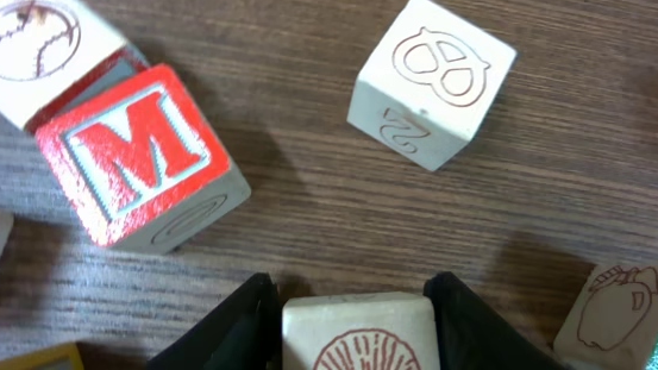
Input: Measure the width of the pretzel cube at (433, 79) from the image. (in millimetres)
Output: 31 millimetres.
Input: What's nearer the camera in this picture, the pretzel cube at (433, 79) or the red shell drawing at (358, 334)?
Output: The red shell drawing.
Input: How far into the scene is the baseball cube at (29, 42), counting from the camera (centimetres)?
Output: 8.6 centimetres.
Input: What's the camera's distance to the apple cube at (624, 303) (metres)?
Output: 0.094 metres.
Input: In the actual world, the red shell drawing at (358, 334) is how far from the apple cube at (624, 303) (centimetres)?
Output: 6.9 centimetres.
